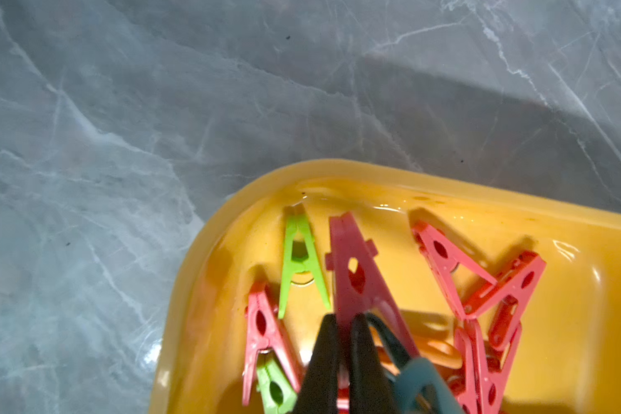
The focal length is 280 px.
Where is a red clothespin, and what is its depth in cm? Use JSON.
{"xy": [362, 293], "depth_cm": 8.9}
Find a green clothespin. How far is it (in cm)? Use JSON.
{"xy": [279, 397], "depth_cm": 14.1}
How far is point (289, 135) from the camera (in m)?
0.153
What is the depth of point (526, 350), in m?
0.173
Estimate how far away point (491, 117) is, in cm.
17.1
